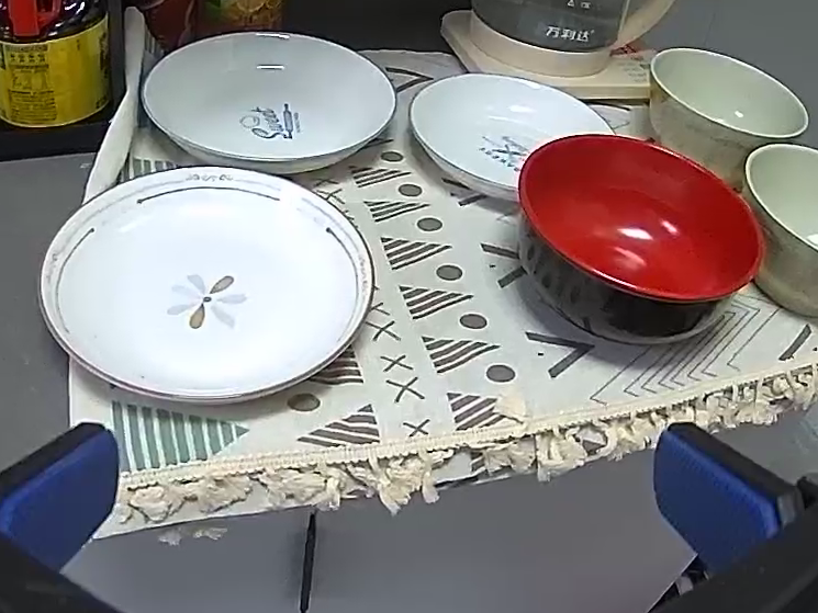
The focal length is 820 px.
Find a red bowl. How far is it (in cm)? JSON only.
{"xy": [626, 208], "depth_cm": 55.9}
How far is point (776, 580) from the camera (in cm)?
7.1
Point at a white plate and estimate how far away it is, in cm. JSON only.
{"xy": [192, 282], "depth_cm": 49.3}
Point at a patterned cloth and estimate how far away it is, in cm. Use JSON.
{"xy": [461, 376], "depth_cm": 47.0}
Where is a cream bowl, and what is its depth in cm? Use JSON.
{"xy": [796, 189], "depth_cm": 60.0}
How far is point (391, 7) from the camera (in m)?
0.80
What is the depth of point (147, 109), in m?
0.58
